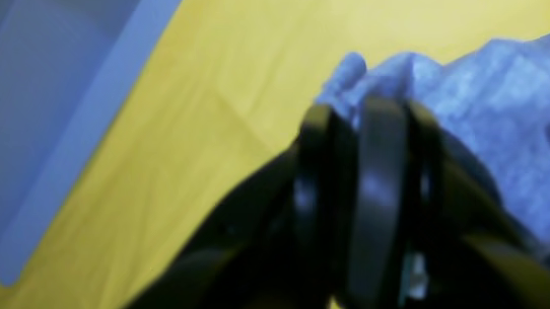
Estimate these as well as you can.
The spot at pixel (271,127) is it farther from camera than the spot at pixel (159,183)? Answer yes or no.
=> no
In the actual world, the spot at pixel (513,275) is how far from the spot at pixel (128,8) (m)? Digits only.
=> 0.536
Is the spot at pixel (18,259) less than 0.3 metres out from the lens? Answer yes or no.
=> no
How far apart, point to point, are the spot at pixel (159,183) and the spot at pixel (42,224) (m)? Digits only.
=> 0.187
